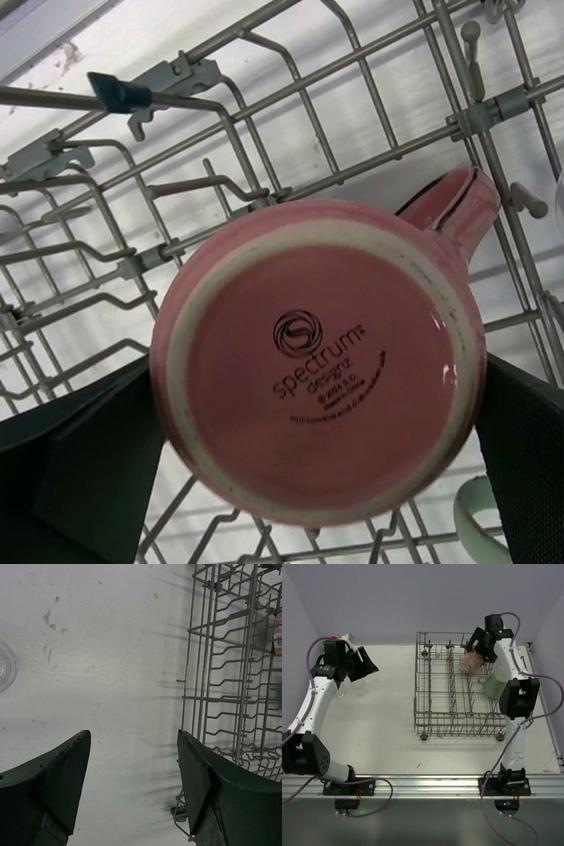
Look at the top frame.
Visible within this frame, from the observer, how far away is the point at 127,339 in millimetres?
336

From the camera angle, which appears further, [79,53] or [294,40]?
[79,53]

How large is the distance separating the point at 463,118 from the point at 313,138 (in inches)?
3.42

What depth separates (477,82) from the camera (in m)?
0.183

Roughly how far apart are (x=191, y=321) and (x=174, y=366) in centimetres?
1.2

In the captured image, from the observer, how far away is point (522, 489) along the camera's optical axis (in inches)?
3.34

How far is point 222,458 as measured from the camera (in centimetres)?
12.4

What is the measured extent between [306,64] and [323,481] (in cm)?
20.3

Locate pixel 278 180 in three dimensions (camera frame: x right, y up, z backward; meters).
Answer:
(-0.001, 0.050, -0.244)

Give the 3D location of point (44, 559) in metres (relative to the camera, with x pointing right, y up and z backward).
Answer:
(-0.044, -0.052, -0.093)

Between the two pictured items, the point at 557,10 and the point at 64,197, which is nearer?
the point at 557,10

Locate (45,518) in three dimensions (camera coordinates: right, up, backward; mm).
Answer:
(-44, -44, -94)

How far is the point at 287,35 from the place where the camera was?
9.75 inches

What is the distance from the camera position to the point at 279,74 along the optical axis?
0.830 ft

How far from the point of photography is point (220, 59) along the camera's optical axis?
26.3 cm

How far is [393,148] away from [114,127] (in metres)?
0.159

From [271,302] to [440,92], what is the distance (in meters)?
0.164

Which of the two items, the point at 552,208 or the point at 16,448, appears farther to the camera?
the point at 552,208

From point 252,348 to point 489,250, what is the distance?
0.163 meters

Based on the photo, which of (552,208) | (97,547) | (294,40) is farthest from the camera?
(294,40)

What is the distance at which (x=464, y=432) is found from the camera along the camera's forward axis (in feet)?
0.388

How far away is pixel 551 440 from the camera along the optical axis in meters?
0.070

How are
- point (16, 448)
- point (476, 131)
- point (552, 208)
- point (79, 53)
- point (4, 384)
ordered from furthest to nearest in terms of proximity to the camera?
1. point (4, 384)
2. point (79, 53)
3. point (552, 208)
4. point (476, 131)
5. point (16, 448)
